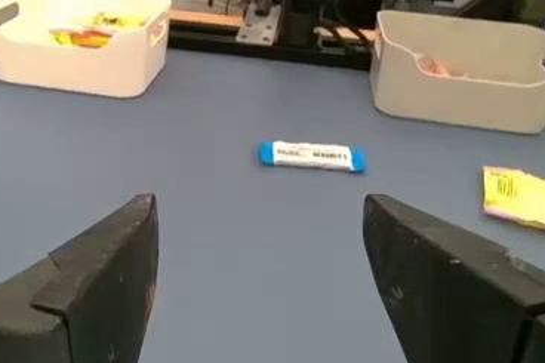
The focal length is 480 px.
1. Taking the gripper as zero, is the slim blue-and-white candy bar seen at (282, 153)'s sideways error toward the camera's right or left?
right
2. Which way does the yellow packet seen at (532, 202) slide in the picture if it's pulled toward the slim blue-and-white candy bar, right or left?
left
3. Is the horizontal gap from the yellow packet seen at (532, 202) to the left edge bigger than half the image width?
yes
